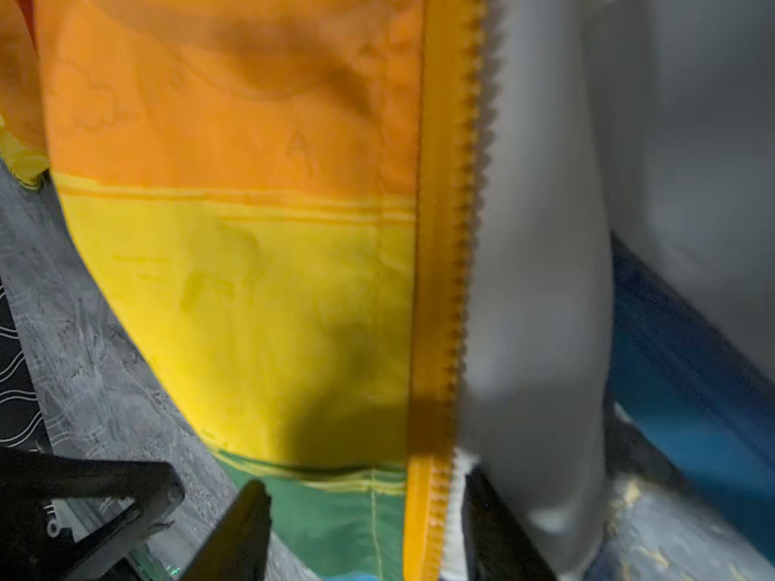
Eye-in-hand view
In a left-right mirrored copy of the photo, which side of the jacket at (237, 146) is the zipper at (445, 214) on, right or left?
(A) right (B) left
(B)
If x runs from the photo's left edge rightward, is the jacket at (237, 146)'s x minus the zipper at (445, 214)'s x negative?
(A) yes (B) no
(A)
